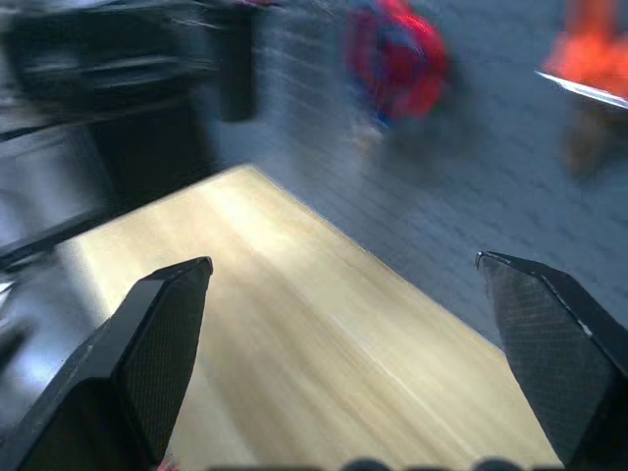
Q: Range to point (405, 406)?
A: approximately 327 mm
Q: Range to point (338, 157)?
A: approximately 428 mm
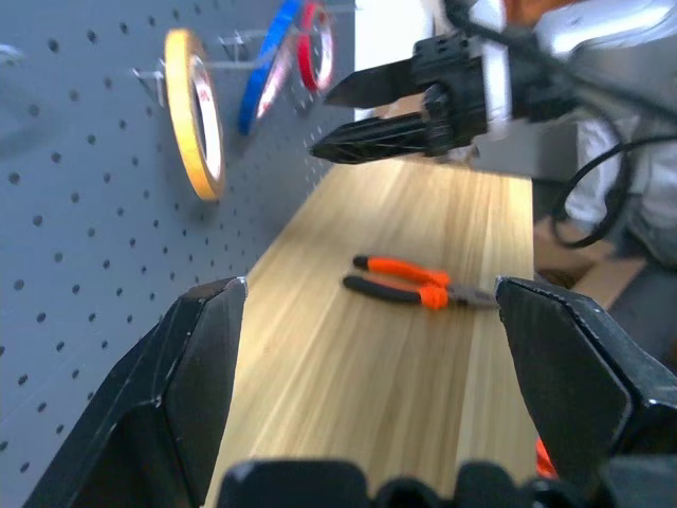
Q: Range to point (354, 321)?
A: approximately 376 mm
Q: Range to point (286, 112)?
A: approximately 444 mm
